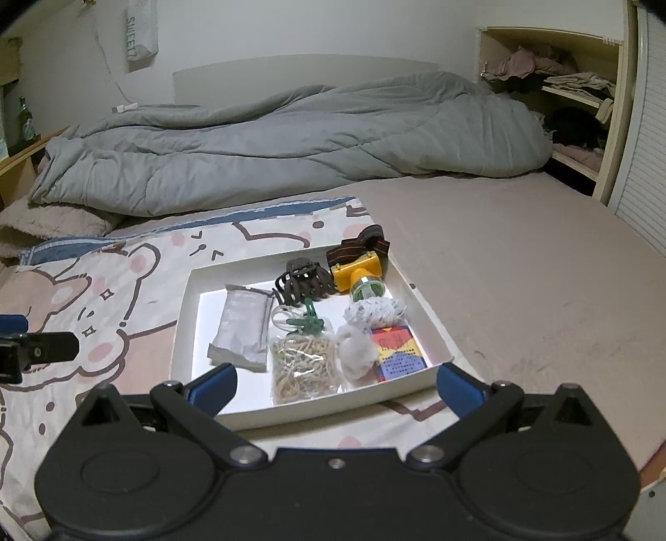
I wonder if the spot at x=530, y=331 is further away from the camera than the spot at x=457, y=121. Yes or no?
no

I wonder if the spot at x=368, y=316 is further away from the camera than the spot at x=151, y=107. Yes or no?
no

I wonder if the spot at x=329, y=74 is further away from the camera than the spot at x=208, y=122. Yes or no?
yes

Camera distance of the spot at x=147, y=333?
Approximately 41.3 cm.

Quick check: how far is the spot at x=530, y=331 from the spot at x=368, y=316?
Roughly 26.4 cm in a straight line.

